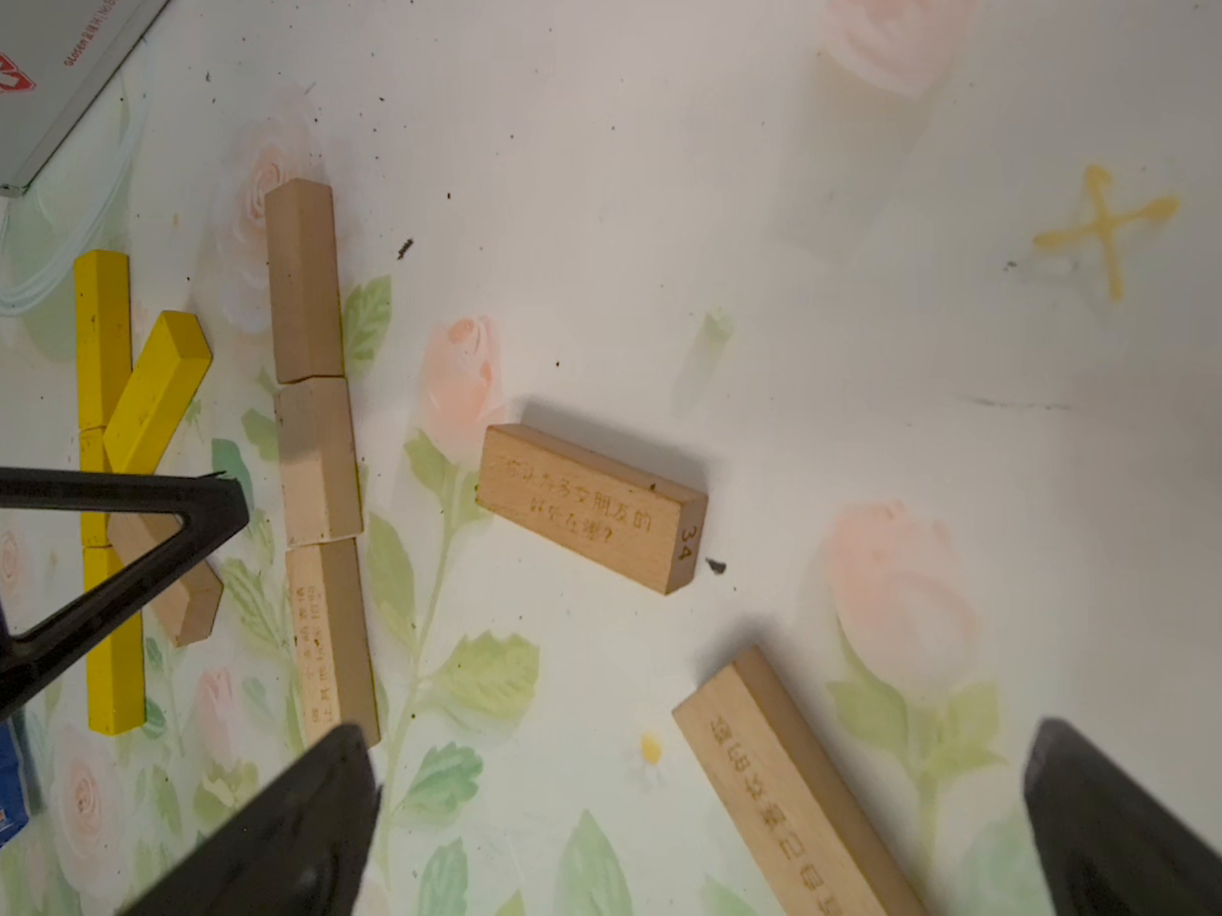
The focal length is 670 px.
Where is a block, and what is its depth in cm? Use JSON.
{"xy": [837, 879], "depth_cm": 15.5}
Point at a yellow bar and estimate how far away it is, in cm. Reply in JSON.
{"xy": [172, 365], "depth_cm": 31.9}
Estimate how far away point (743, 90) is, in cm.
18.6
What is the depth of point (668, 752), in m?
0.196
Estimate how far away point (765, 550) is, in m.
0.181
